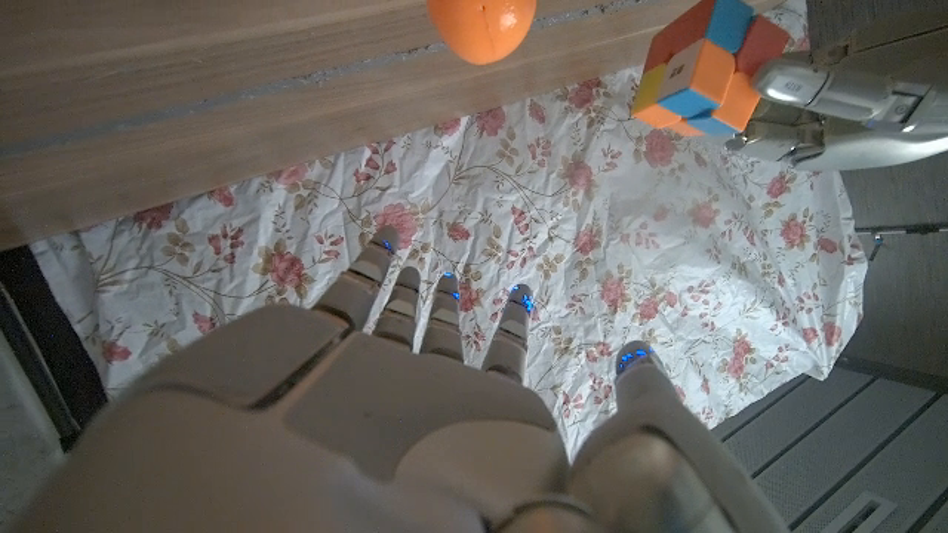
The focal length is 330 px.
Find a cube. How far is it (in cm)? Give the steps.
Position in the image: (699, 71)
Opposite edges: (667, 68), (726, 89)
Size in the image = sqrt((726 - 667)^2 + (89 - 68)^2) = 63 px
Real size: about 3.3 cm
Depth = focal length * real size / size in the image = 330 * 3.3 / 63 = 17.3 cm
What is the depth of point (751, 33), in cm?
17.4
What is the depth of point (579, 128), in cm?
67.6
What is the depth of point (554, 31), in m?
0.417
